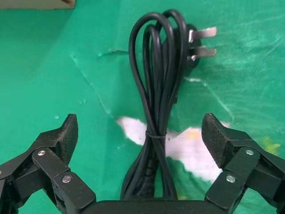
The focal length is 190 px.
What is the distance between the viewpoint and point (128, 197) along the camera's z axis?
191 millimetres

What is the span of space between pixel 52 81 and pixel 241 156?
0.22 meters

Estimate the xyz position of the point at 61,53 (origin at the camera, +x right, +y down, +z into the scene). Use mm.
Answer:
(-100, -65, 231)

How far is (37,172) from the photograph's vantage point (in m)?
0.10

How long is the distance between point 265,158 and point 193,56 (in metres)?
0.10

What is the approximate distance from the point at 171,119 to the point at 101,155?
92 millimetres

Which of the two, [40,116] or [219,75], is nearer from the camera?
[219,75]

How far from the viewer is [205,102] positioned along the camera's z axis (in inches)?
7.34

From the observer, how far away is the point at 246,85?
0.578 ft

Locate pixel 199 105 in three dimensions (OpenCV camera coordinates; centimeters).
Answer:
(5.3, -0.1, 18.8)

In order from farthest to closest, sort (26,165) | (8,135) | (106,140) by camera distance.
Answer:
(8,135) → (106,140) → (26,165)

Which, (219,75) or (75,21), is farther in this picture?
(75,21)

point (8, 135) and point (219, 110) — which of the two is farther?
point (8, 135)

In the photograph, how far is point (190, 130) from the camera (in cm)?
19.2

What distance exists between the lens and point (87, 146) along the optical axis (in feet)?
0.74

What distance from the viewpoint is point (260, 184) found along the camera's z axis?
104mm

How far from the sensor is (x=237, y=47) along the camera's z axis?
0.18 metres

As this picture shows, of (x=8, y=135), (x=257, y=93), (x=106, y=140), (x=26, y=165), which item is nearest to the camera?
(x=26, y=165)

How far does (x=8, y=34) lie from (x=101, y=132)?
19.3 cm

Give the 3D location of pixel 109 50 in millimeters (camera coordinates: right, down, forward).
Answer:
(-36, -62, 212)

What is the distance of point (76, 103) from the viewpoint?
8.98 inches

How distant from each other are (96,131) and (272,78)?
0.18 metres

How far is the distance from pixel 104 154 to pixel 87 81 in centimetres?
8.6
